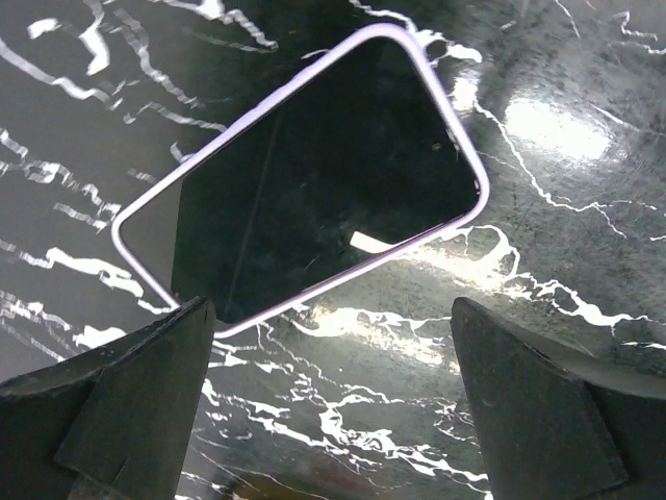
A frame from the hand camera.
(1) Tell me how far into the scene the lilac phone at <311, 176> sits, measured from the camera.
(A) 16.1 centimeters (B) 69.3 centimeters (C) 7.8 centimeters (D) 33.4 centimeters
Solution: A
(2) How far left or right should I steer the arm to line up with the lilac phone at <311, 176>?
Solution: 0.8 centimeters left
